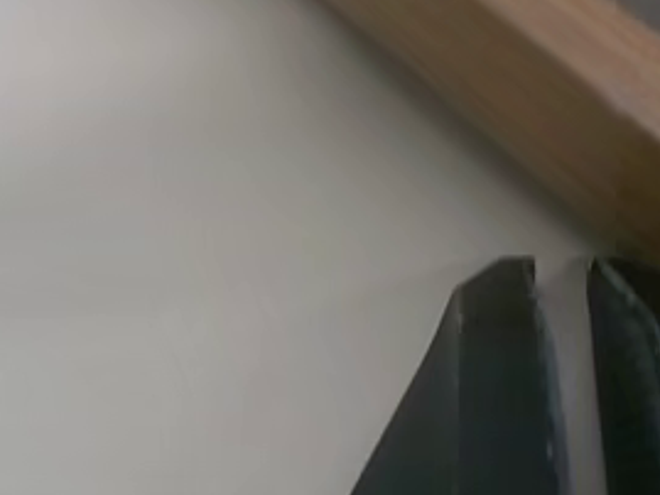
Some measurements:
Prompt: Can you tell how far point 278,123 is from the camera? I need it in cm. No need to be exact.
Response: 12 cm.

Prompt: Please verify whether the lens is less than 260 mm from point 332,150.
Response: Yes.

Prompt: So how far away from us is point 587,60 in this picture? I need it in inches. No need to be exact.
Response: 3 in.

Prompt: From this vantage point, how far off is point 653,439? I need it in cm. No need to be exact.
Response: 7 cm.

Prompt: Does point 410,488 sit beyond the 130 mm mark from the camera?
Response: No.

